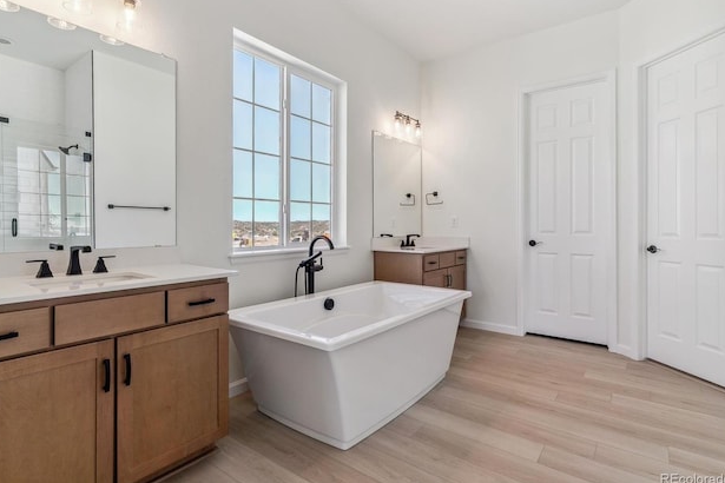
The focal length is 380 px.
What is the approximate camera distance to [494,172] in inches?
153

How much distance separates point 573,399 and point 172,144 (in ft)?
9.26

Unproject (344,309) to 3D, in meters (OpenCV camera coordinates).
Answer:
(-0.13, 0.50, 2.87)

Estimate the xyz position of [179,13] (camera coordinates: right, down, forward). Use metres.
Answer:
(-1.02, -1.27, 2.12)

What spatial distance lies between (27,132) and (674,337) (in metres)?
4.14

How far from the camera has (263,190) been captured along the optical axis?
2.74 meters

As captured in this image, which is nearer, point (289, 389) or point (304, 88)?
point (289, 389)

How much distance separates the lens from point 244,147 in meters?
2.60

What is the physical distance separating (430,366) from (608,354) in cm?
181

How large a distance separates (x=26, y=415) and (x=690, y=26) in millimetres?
4158

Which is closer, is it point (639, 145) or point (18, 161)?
point (18, 161)

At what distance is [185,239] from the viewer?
219 centimetres

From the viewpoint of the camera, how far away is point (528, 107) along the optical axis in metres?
3.76

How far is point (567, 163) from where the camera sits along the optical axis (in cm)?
356

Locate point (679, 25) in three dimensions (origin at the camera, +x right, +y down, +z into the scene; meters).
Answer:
(2.25, -1.53, 2.73)

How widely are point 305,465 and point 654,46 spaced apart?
3.71 meters

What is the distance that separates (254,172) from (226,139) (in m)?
0.33

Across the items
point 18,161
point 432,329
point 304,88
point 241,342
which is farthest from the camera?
point 304,88

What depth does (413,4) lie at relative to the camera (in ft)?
10.3

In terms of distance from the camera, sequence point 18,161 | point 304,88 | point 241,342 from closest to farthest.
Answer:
point 18,161 < point 241,342 < point 304,88

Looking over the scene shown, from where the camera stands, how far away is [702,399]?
2385 millimetres

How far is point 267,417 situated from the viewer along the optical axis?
7.05 ft
